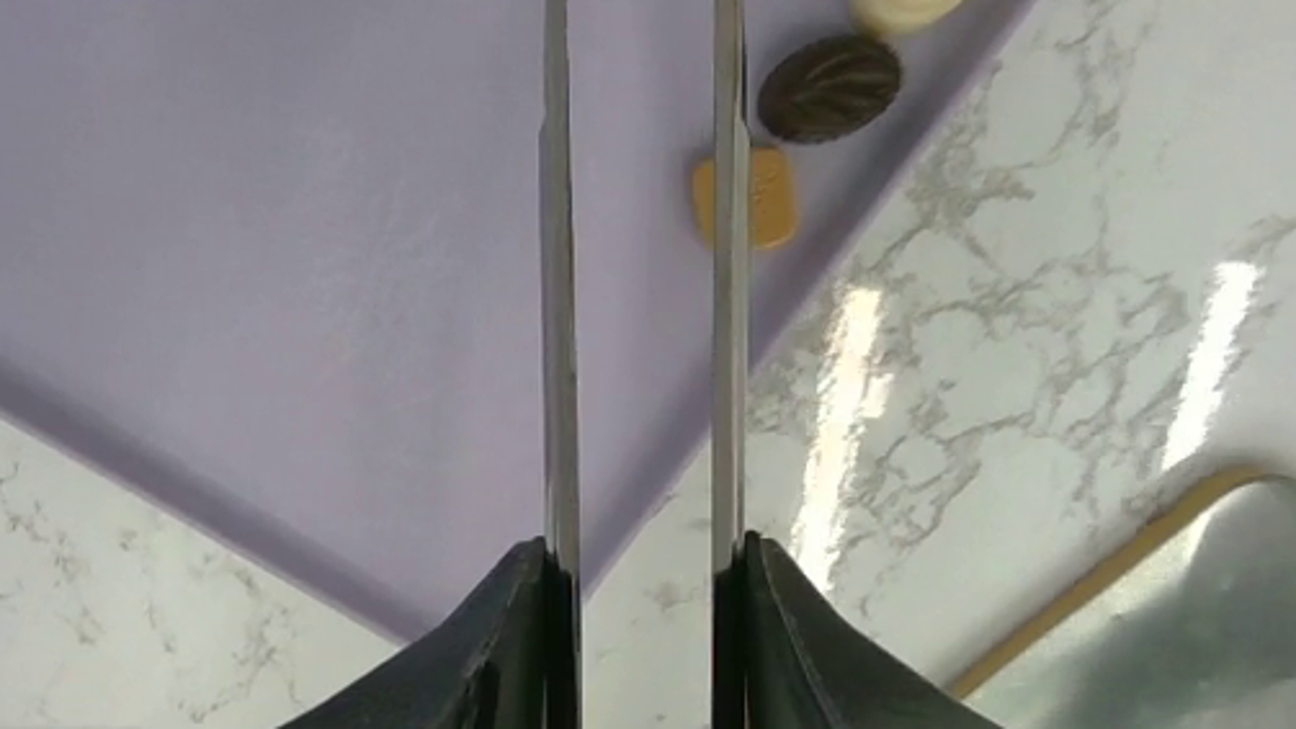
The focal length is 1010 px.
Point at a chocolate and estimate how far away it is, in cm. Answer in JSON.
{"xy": [833, 86], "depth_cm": 24.5}
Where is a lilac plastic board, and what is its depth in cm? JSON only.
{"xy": [181, 137], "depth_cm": 25.1}
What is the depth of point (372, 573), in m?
0.289
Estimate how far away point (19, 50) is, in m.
0.243
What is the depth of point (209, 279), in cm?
26.2
